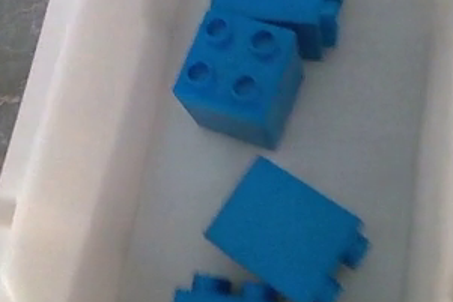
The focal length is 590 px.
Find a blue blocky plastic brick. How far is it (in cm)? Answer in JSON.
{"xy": [279, 227], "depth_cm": 17.8}
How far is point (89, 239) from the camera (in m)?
0.191
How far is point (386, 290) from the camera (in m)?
0.196
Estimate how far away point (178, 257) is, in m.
0.217
